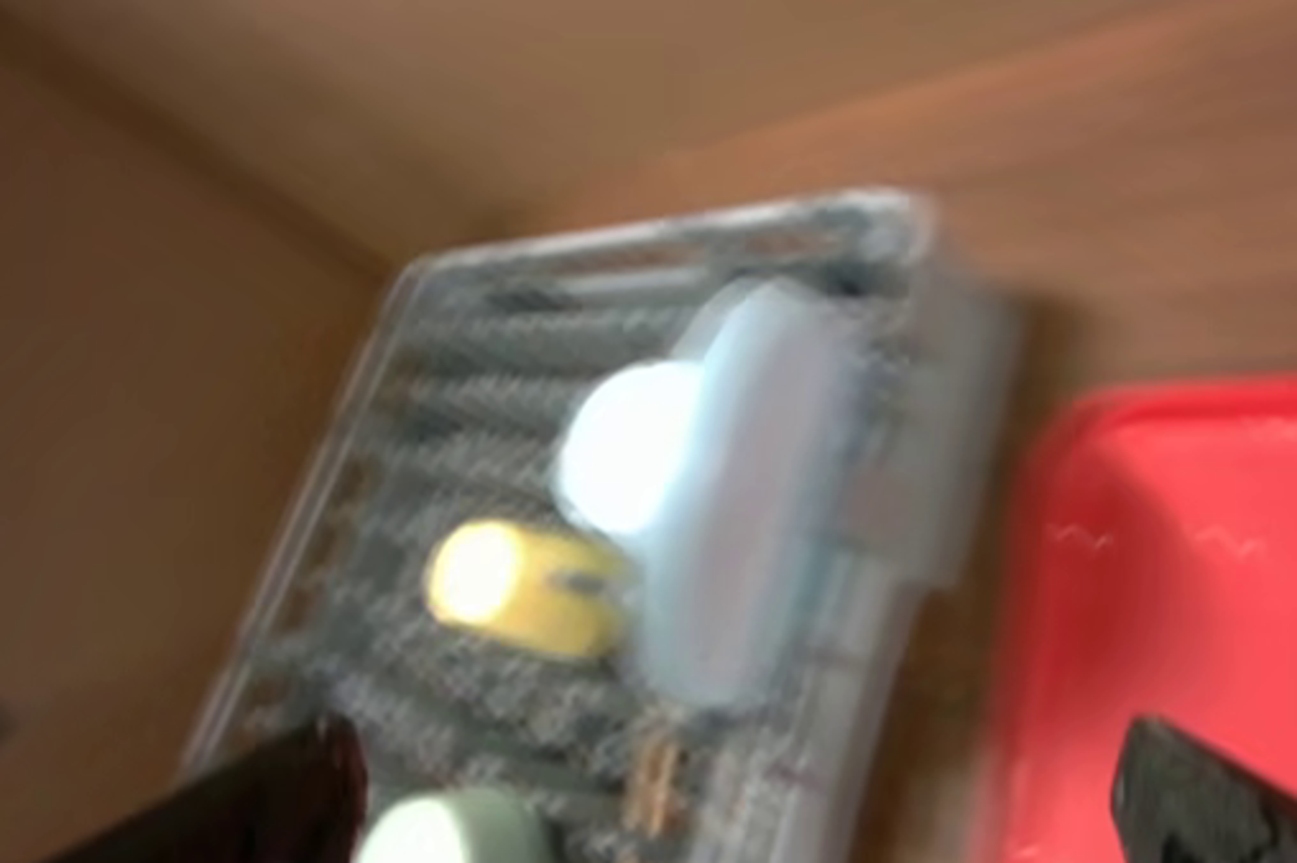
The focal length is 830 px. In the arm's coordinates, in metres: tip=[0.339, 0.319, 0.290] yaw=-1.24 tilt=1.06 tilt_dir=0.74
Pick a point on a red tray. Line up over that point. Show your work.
Red tray: pixel (1288, 557)
Spot straight below the gripper: (1204, 855)
Gap right in the picture ≈ 0.057 m
Gap up in the picture ≈ 0.107 m
Picture right, in the arm's axes = (cos(yaw), sin(yaw)) = (cos(-1.24), sin(-1.24)) = (0.325, -0.946)
Picture up, in the arm's axes = (-sin(yaw), cos(yaw)) = (0.946, 0.325)
Move = gap right · picture right + gap up · picture up = 0.057 · (0.325, -0.946) + 0.107 · (0.946, 0.325) = (0.120, -0.019) m
Goal = tip + move = (0.339, 0.319) + (0.120, -0.019) = (0.459, 0.300) m
Length of the move = √(0.120² + (-0.019)²) = 0.121 m
Lined up already (within 0.02 m)? 0.121 ≥ 0.02, so no
